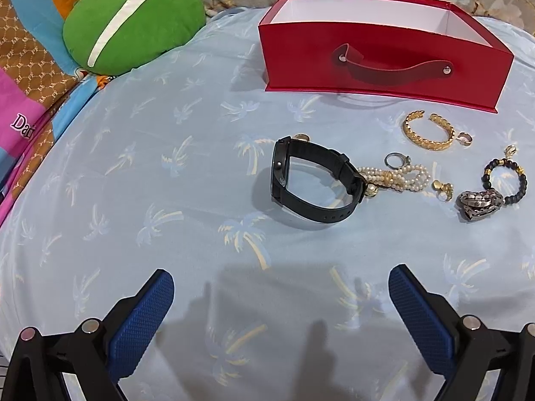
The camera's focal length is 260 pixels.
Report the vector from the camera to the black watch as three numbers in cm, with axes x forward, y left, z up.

[20.0, -0.6, 3.3]

